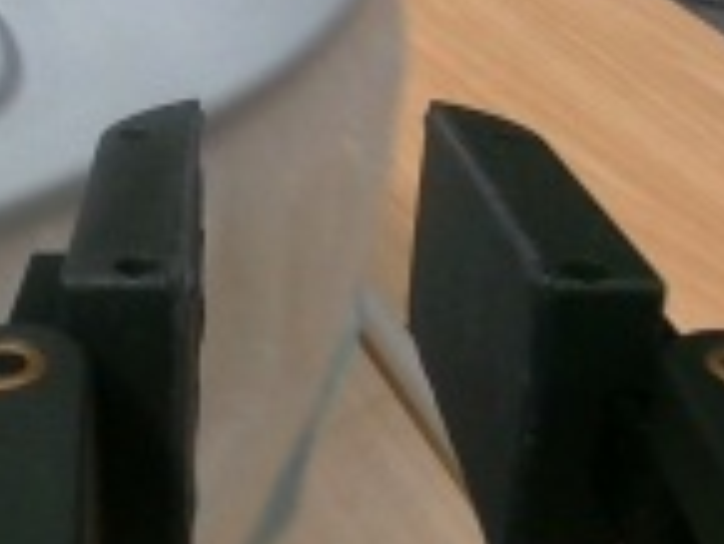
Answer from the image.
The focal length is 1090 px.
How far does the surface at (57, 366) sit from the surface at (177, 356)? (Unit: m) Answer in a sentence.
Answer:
Going straight from the surface at (177, 356) to the surface at (57, 366) covers 0.008 m.
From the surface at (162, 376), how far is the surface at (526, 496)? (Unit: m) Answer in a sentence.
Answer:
The 3D distance between the surface at (162, 376) and the surface at (526, 496) comes to 0.030 m.
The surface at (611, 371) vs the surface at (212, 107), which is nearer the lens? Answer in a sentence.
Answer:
Comparing the surface at (611, 371) and the surface at (212, 107), the smaller distance from the camera belongs to the surface at (611, 371).
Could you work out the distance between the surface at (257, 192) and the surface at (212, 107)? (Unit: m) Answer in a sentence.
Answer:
From the surface at (257, 192) to the surface at (212, 107) it is 0.018 m.
